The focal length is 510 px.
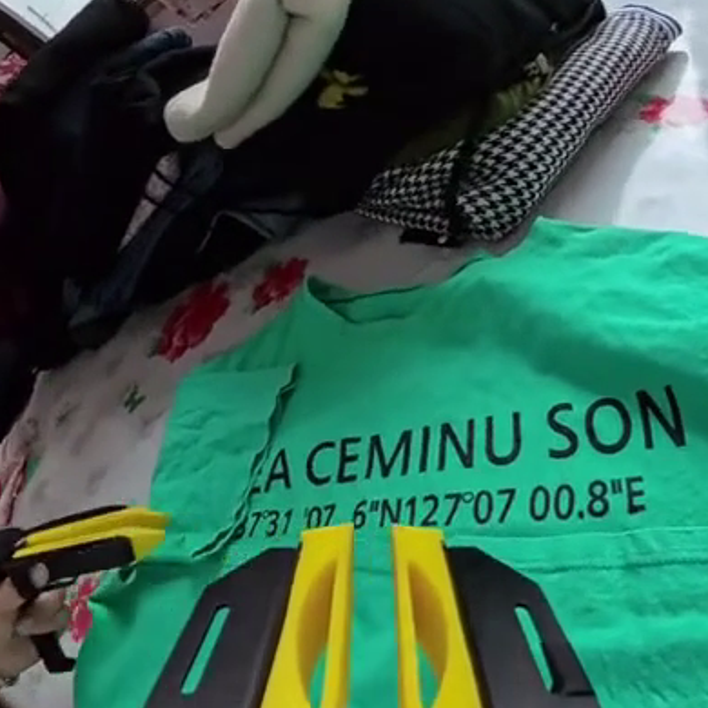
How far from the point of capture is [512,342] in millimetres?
382

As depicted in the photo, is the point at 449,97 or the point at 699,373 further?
the point at 449,97

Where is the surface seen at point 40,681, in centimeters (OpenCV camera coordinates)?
(-42.2, 39.0, 49.0)

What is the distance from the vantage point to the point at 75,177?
0.608 m

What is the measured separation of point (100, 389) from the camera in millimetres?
808

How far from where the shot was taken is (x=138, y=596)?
43.0 centimetres

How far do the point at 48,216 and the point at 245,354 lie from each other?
1.245 feet

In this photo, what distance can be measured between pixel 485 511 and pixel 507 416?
7.2 centimetres

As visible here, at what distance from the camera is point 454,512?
0.328 meters

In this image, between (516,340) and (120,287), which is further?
(120,287)

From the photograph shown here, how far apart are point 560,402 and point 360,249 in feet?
1.077

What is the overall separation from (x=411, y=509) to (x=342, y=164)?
37.9 centimetres

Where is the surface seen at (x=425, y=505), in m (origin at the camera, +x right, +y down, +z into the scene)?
(0.051, 0.103, 0.342)

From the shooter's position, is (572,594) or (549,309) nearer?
(572,594)

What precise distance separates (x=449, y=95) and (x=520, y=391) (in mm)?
282

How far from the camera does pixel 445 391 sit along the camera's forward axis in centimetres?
39.8

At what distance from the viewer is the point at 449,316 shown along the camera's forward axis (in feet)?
1.404

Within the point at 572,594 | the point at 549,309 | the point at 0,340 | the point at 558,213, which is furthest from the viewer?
the point at 0,340

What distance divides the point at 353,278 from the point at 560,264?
0.776ft

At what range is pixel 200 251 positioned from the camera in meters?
0.766

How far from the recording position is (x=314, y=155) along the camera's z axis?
563 millimetres

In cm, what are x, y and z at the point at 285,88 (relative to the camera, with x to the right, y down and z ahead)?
(-6.4, -27.3, 50.3)

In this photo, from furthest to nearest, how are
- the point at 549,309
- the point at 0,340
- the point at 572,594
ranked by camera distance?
the point at 0,340, the point at 549,309, the point at 572,594
